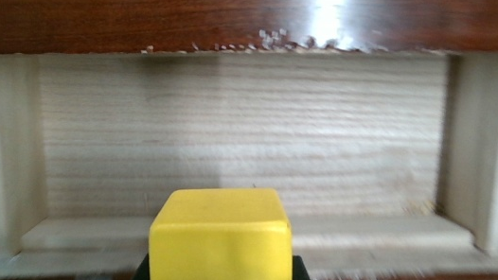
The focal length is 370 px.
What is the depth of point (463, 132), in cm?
26.6
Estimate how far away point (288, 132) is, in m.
0.266
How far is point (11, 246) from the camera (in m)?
0.222
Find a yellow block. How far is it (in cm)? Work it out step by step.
Position in the image: (221, 241)
Edge pixels: (150, 273), (290, 268)
Apparent size = sqrt((290 - 150)**2 + (273 - 268)**2) = 140 px
True size ~ 5.0 cm
Distance = focal length * true size / apparent size = 370 * 5.0 / 140 = 13.2 cm
